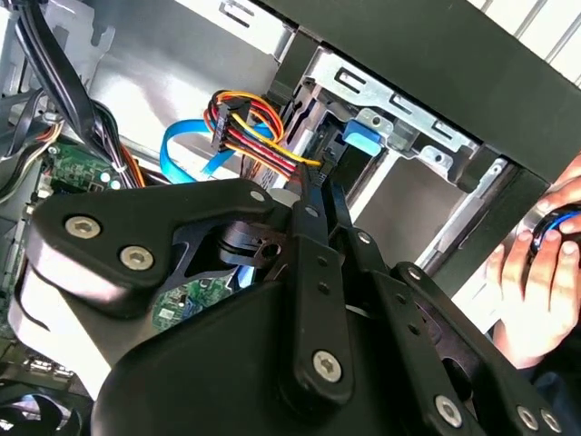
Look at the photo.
Q1. distance from the spot at pixel x=390, y=109 to the disk at x=360, y=140?
A1. about 18 mm

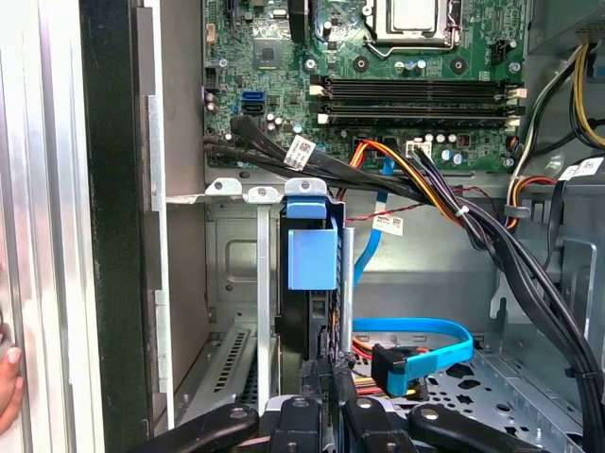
Q2. distance from the grey metal drive cage at x=231, y=283 to the disk at x=310, y=254?
A2. about 172 mm

